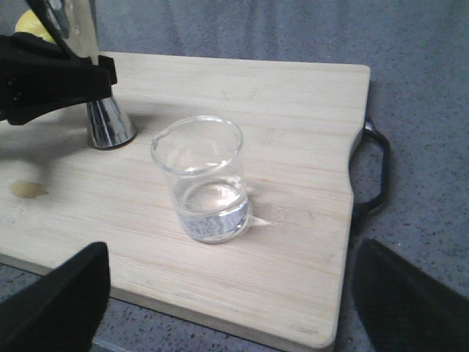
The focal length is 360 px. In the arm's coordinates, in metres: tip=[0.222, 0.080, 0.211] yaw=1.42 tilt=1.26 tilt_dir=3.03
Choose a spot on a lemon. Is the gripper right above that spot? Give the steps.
Lemon: pixel (28, 23)
Where the gripper would land: below the image
Error right in the image ≈ -0.211 m
Error up in the image ≈ 0.321 m
Image right, in the arm's axes = (cos(yaw), sin(yaw)) = (cos(1.42), sin(1.42)) = (0.150, 0.989)
Image up, in the arm's axes = (-sin(yaw), cos(yaw)) = (-0.989, 0.150)
Move = error right × image right + error up × image up = -0.211 × (0.150, 0.989) + 0.321 × (-0.989, 0.150) = (-0.349, -0.161) m
Target = tip + move = (0.222, 0.080) + (-0.349, -0.161) = (-0.127, -0.081) m
Length of the move = √((-0.349)² + (-0.161)²) = 0.384 m
Lined up (within 0.02 m)? 0.384 ≥ 0.02, so no
